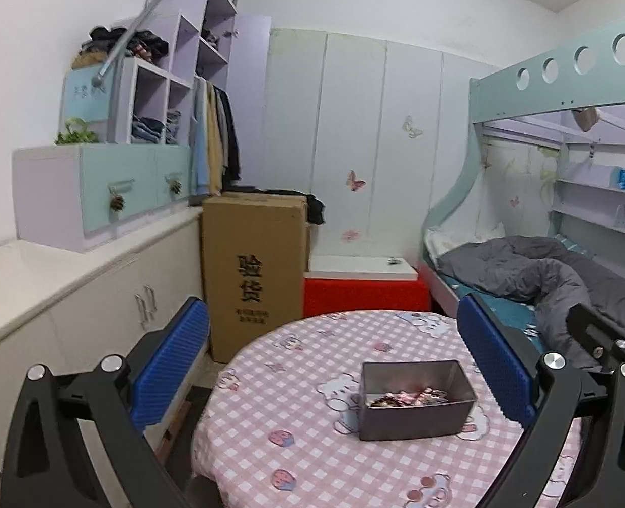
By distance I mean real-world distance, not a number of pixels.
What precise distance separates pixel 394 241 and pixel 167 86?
1.632 metres

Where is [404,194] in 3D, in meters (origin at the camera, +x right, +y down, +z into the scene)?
(0.600, -0.380, 1.936)

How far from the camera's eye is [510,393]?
7.1 cm

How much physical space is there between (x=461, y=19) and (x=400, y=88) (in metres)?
0.784

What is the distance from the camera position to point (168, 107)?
4.002ft

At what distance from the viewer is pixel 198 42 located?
1.157 meters

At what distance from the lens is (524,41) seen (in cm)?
155.5

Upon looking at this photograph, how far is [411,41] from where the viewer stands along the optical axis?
1.624 m

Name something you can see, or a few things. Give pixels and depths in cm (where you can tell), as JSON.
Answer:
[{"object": "grey metal box", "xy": [414, 403]}, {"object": "pink checked cloth", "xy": [311, 453], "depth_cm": 32.6}]

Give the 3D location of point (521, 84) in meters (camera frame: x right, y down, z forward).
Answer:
(1.075, -0.837, 1.151)

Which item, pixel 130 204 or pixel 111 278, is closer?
pixel 111 278

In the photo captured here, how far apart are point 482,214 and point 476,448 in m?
1.991

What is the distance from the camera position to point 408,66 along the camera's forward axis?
1672mm

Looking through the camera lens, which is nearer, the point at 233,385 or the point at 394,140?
the point at 233,385

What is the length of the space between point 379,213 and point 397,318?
4.600 ft

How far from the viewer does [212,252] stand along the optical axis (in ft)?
4.336

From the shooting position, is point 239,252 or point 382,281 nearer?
point 239,252

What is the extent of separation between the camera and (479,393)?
1.342 feet
